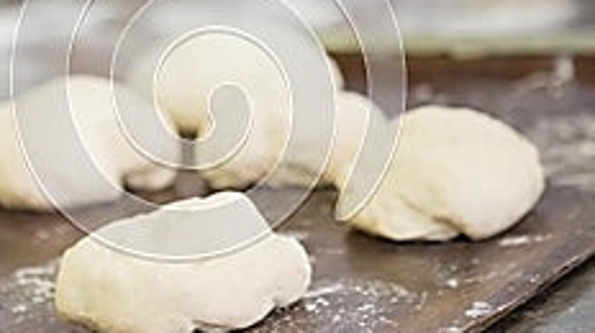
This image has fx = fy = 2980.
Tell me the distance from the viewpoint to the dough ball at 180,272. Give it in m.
Close to 1.24 m.
